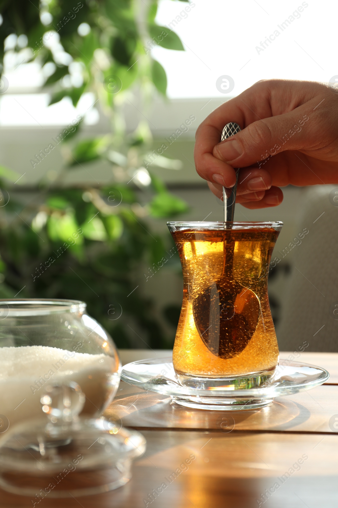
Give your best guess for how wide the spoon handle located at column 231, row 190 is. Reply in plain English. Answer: 0.010 metres, roughly.
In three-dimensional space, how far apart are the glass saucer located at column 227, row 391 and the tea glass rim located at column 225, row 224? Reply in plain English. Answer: They're about 0.083 metres apart.
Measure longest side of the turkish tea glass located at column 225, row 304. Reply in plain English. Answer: 0.084 metres end to end.
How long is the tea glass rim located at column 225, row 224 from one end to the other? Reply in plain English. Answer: I'd guess 0.059 metres.
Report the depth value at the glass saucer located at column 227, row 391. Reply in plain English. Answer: I'd say 0.383 metres.
